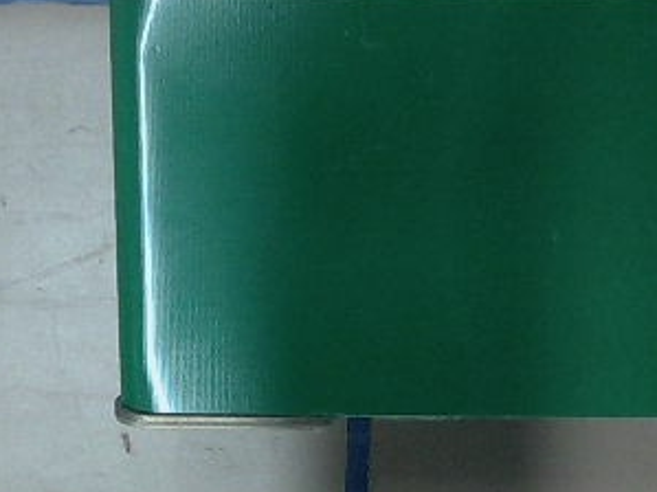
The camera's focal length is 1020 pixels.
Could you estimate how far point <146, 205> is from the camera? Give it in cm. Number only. 34.8
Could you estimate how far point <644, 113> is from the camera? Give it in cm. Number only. 35.4
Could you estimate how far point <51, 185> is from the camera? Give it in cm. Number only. 41.5
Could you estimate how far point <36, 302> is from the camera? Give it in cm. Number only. 42.7
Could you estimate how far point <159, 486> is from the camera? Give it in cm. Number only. 45.1
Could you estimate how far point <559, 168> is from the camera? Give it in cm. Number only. 35.5
